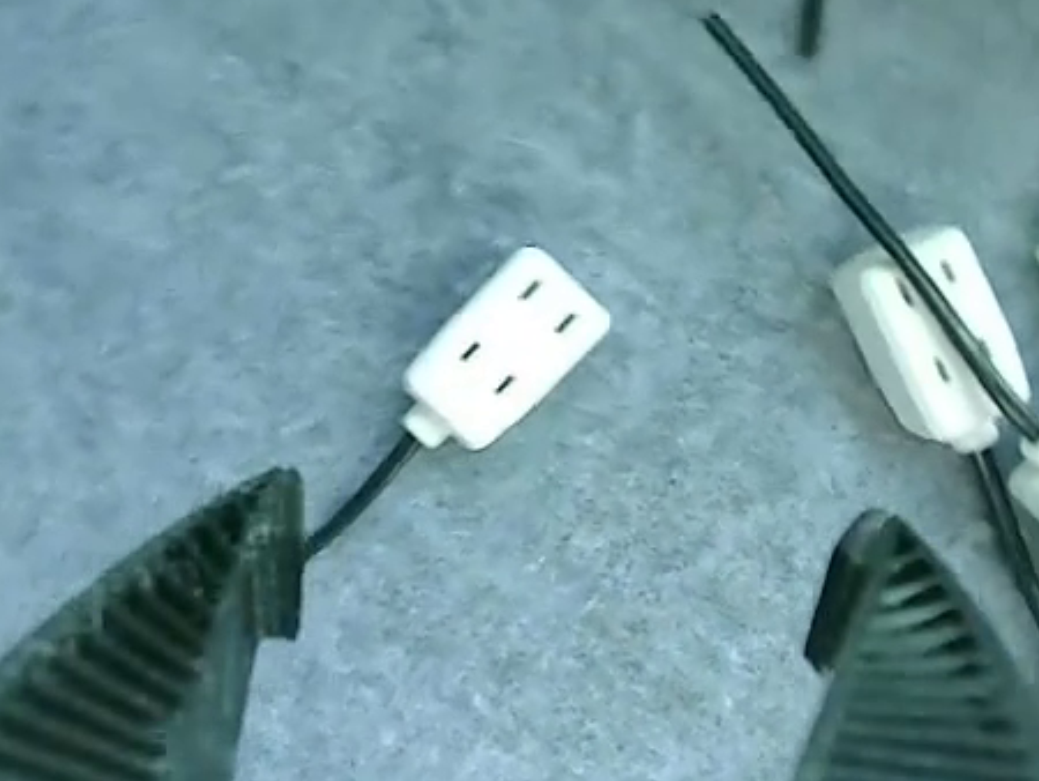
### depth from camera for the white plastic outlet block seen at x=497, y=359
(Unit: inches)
10.5 in

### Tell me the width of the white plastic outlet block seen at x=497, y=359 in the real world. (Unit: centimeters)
3.0 cm

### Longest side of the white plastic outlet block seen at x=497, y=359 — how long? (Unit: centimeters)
5.7 cm

